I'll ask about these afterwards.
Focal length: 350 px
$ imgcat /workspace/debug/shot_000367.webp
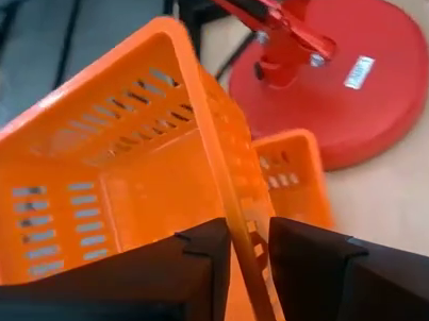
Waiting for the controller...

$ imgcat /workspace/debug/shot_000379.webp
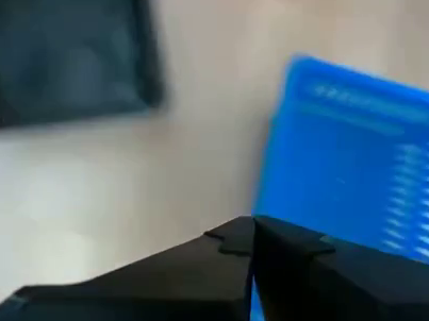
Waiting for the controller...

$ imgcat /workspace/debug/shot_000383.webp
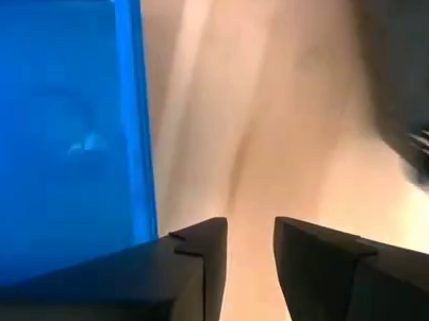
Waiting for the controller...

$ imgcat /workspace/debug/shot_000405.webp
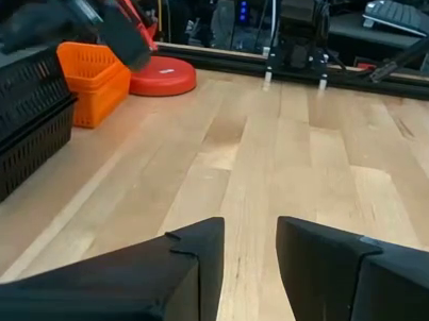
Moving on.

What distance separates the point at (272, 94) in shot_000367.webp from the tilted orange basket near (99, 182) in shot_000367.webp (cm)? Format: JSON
{"value_cm": 11.8}
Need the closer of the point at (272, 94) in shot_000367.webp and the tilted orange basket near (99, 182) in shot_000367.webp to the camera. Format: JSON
{"value": "tilted orange basket near (99, 182) in shot_000367.webp"}
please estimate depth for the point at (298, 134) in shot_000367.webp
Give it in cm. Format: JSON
{"value_cm": 16.4}
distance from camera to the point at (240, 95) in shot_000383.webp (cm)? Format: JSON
{"value_cm": 18.9}
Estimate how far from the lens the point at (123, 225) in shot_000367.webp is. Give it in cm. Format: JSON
{"value_cm": 18.1}
